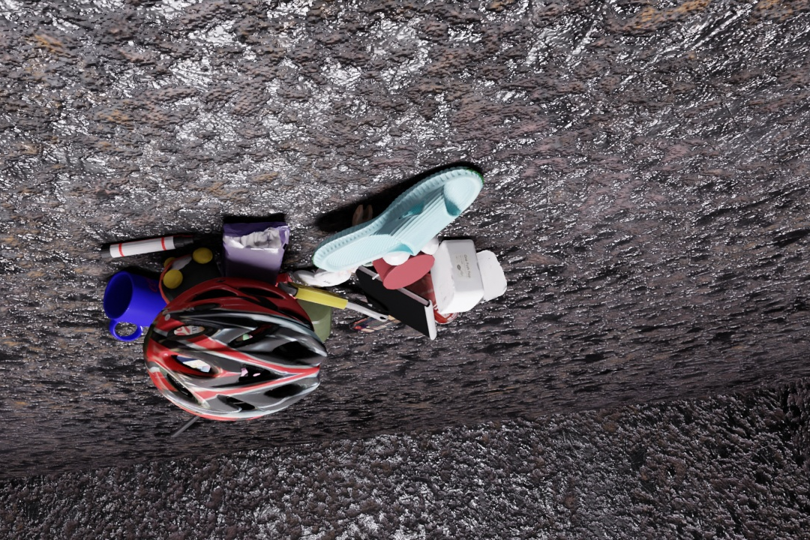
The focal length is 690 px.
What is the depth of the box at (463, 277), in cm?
116.2
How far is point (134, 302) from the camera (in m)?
1.088
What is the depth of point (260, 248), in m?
1.030
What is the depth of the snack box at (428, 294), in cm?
130.7
